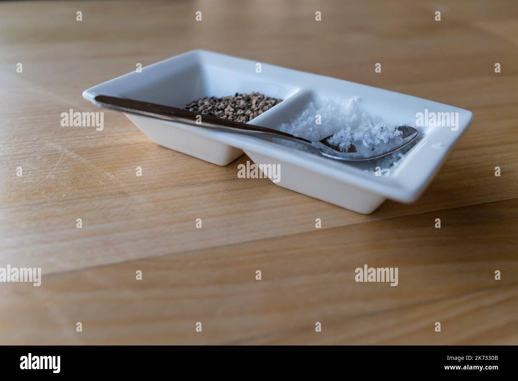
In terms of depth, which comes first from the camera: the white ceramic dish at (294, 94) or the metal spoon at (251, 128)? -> Going with the metal spoon.
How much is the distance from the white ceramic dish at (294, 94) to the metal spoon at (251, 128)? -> About 4.3 cm.
